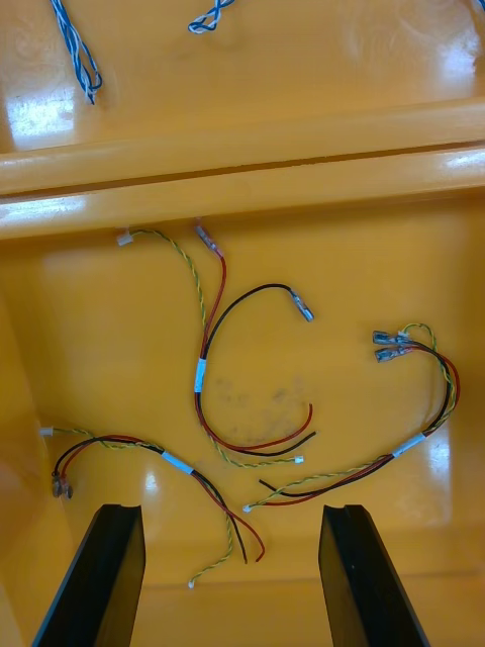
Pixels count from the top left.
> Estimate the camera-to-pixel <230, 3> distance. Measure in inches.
7.6
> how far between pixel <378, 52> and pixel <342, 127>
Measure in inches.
3.3
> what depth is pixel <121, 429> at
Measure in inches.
10.4
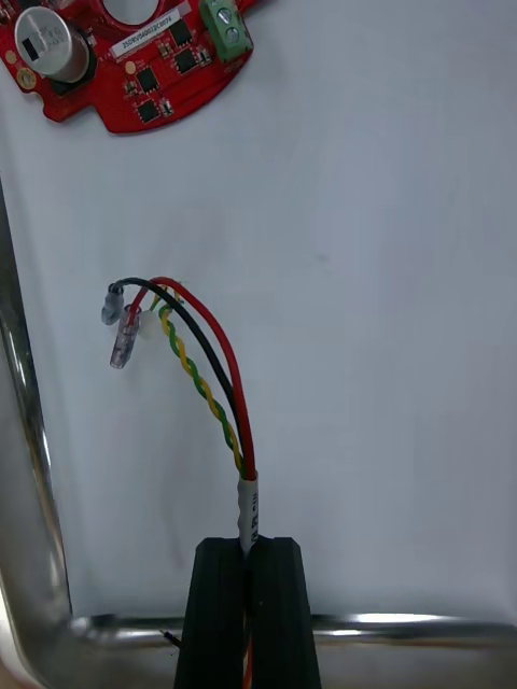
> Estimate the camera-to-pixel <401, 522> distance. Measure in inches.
7.0
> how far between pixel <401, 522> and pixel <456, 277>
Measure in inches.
4.1
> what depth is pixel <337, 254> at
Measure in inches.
5.9
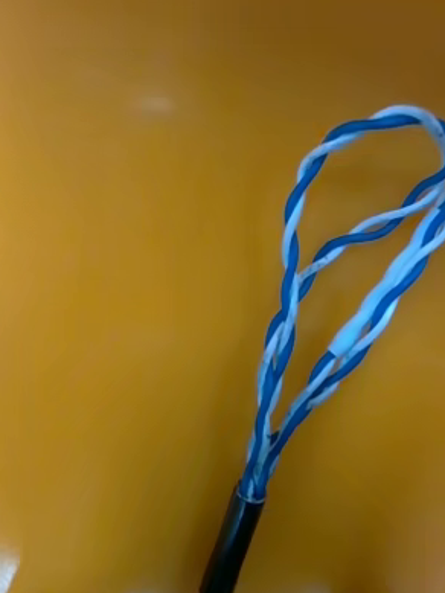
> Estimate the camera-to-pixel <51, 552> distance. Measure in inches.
3.7
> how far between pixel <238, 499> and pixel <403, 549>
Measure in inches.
1.1
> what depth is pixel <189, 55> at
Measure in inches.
3.1
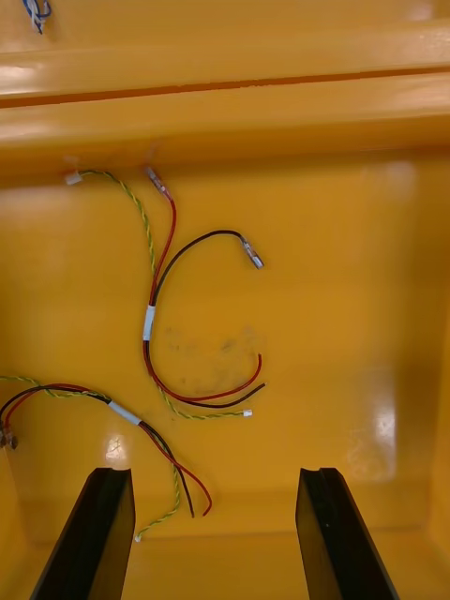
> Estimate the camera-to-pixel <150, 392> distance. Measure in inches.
9.6
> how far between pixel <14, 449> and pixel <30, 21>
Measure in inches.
10.2
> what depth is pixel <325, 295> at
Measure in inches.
8.9
